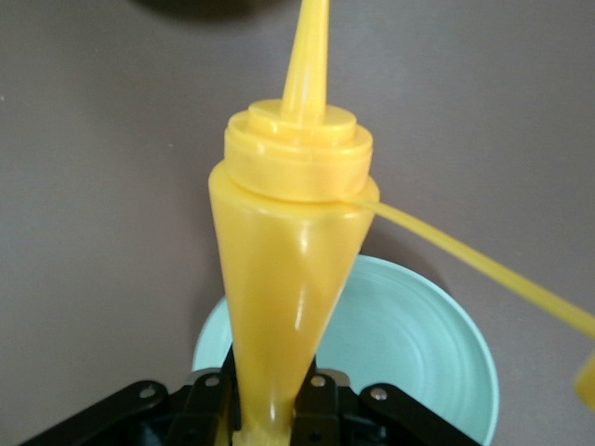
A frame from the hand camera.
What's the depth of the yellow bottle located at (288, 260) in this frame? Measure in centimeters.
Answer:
Approximately 10.3cm.
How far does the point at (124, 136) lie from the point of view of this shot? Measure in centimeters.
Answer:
Approximately 25.1cm.
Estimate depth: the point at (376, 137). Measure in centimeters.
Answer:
Approximately 22.8cm.
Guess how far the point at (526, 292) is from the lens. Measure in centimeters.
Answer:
Approximately 23.3cm.
